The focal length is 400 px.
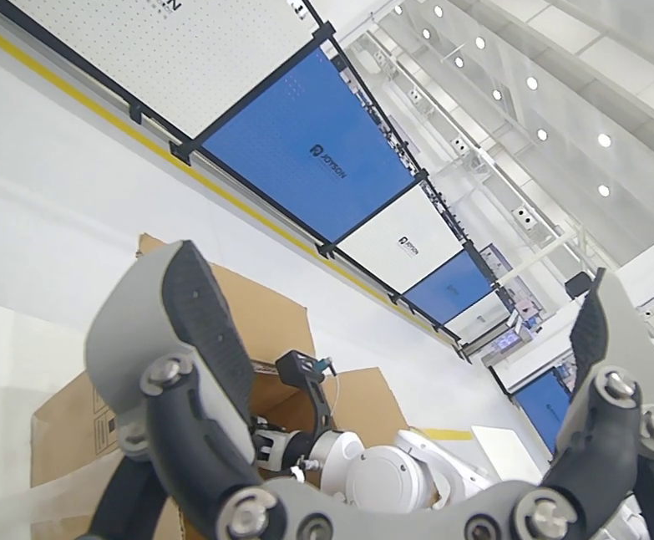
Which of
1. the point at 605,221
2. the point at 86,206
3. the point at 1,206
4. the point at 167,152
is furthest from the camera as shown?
the point at 605,221

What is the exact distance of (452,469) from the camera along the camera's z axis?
40.7 centimetres

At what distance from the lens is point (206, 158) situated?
2.615 metres

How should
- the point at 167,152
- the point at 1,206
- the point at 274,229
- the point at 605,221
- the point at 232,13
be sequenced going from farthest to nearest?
the point at 605,221
the point at 274,229
the point at 167,152
the point at 232,13
the point at 1,206

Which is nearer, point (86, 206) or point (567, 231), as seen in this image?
point (86, 206)

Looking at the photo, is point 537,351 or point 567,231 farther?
point 567,231

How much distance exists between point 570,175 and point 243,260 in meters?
8.883

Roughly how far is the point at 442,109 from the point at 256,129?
26.674 ft

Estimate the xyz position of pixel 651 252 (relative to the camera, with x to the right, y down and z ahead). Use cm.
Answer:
(551.8, -28.6, 591.0)

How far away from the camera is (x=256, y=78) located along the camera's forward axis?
7.563 feet

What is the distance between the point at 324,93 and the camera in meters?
2.473

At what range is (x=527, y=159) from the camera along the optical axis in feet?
29.230

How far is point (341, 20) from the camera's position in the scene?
9.460m

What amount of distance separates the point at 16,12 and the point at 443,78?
1011.2cm

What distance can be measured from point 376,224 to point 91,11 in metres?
2.379

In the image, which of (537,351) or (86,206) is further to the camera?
(537,351)

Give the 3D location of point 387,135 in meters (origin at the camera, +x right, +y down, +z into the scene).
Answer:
(0.445, -0.988, 2.865)

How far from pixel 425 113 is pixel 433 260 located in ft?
21.503

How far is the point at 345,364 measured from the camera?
8.654 ft

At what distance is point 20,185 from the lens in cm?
143.3

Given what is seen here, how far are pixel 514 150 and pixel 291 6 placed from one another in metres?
8.599

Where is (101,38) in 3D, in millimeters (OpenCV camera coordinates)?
(-1063, -1091, 1973)

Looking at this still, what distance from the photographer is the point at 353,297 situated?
359.0 centimetres
